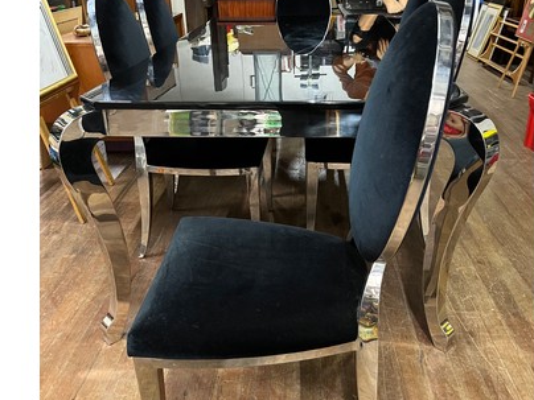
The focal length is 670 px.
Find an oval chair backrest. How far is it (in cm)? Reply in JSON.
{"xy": [402, 131], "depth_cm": 119.1}
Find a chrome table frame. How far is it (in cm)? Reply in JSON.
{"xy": [268, 122], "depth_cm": 159.3}
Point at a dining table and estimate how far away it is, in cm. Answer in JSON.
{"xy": [272, 108], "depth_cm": 157.6}
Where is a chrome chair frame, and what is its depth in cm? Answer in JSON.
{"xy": [365, 306], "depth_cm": 132.9}
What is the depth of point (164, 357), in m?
1.306
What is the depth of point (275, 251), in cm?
146.9
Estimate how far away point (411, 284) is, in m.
2.200
